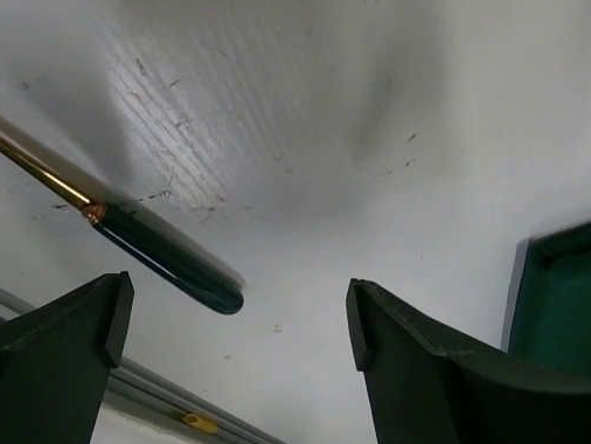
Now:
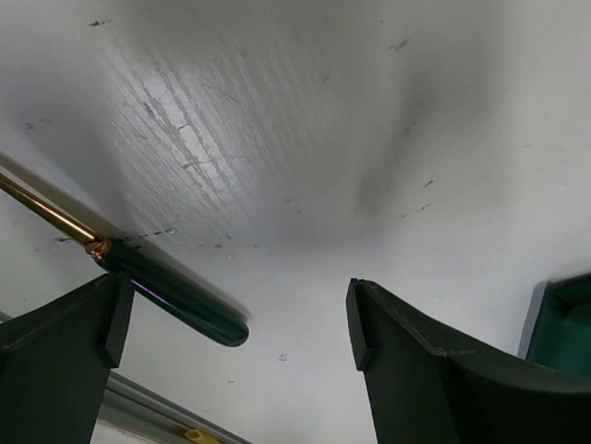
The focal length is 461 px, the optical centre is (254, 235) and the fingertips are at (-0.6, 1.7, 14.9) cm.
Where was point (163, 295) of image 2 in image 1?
[159, 260]
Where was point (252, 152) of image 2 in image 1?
[242, 109]
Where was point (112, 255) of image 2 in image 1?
[108, 219]
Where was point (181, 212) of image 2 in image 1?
[174, 173]
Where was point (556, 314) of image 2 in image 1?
[539, 269]
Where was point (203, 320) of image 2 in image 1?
[199, 287]
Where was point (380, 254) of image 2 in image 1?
[369, 215]
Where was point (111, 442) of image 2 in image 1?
[111, 425]
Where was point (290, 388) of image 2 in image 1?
[286, 362]
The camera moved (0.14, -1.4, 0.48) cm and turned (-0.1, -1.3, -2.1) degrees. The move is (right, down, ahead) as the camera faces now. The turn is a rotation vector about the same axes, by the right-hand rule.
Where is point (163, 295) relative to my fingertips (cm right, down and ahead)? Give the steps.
Same point in image 1: (159, 260)
Lens distortion: small
With the camera's turn undone = (159, 260) rotated by (0.1, 1.3, 2.1) degrees = (169, 256)
Disparity in y = 256 - 295 = -39 px
Pixels from centre = 256 - 235 = 21 px
Depth = (focal length × move down - pixels from centre × move ahead) / disparity = (461 × (-1.4) - 21 × 0.48) / (-39) = (-645.4 - 10.08) / (-39) = -655.48 / (-39) = 16.8 cm
Right of the camera = (x - centre x) × depth / focal length = (163 - 254) × 16.8 / 461 = -3.3 cm
Down from the camera = (y - centre y) × depth / focal length = (295 - 235) × 16.8 / 461 = 2.2 cm
From the fingertips = (right, down, depth) - fingertips = (-3.3, 2.2, 16.8) - (-0.6, 1.7, 14.9) = (-2.7, 0.5, 1.9) cm
Would the fingertips close on that exact spot? maybe
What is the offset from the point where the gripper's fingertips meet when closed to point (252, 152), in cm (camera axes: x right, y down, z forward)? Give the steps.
Same point in image 1: (242, 109)
Lens distortion: small
With the camera's turn undone = (242, 109) rotated by (0.1, 1.3, 2.1) degrees = (257, 108)
Disparity in y = 108 - 152 = -44 px
Pixels from centre = 108 - 235 = -127 px
Depth = (focal length × move down - pixels from centre × move ahead) / disparity = (461 × (-1.4) - (-127) × 0.48) / (-44) = (-645.4 - (-60.96)) / (-44) = -584.44 / (-44) = 13.3 cm
Right of the camera = (x - centre x) × depth / focal length = (252 - 254) × 13.3 / 461 = -0.1 cm
Down from the camera = (y - centre y) × depth / focal length = (152 - 235) × 13.3 / 461 = -2.4 cm
From the fingertips = (right, down, depth) - fingertips = (-0.1, -2.4, 13.3) - (-0.6, 1.7, 14.9) = (0.5, -4.1, -1.6) cm
Would the fingertips close on that exact spot? no
